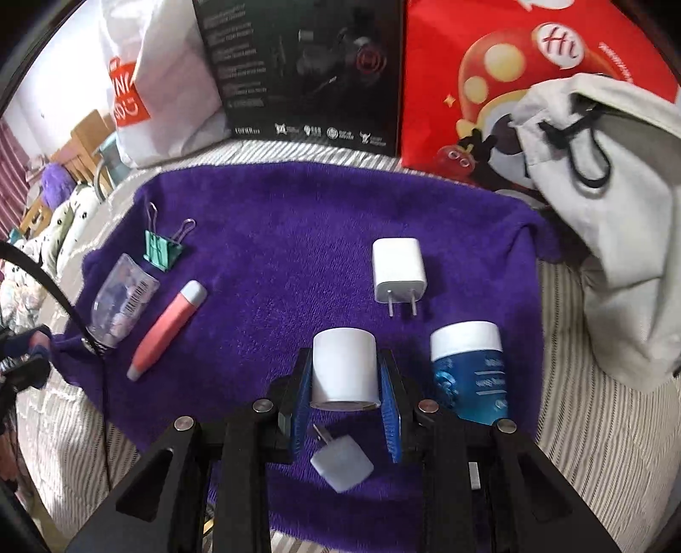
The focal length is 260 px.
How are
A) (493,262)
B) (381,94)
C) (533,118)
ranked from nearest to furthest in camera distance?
(533,118) < (493,262) < (381,94)

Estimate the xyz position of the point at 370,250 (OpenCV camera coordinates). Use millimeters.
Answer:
(16, -25, 170)

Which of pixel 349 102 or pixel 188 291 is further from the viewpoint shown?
pixel 349 102

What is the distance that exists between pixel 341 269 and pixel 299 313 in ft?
0.128

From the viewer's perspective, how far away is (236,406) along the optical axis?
12.9cm

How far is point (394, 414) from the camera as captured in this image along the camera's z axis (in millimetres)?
81

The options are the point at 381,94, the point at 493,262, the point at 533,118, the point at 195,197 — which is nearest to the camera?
the point at 533,118

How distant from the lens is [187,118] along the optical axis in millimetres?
225

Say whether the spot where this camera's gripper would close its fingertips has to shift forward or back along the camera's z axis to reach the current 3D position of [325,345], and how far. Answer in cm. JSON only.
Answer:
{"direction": "back", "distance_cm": 2.3}

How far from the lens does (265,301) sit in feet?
0.523

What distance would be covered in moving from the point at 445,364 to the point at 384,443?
52 millimetres

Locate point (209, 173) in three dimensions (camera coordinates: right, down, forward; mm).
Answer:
(-120, -101, 190)

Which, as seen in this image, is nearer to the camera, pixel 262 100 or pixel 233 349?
pixel 233 349

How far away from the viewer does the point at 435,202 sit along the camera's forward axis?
160 mm

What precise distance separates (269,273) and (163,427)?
13.0cm

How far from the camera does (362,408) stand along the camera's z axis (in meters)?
0.108

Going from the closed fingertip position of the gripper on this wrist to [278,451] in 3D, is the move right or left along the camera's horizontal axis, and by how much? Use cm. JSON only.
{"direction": "left", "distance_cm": 2.1}

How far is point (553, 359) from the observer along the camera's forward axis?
0.129m

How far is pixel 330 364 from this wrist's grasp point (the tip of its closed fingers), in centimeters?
2.9

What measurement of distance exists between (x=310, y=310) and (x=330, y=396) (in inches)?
2.63

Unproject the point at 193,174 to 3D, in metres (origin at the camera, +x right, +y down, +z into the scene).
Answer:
(-0.139, -0.106, 0.194)

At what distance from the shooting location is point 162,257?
174mm

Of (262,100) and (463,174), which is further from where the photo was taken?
(262,100)

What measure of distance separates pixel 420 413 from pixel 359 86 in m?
0.237

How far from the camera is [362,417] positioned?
0.405 feet

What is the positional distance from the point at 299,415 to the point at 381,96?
0.765 ft

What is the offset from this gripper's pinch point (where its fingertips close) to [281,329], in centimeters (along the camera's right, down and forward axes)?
(-3.9, -1.3, 2.0)
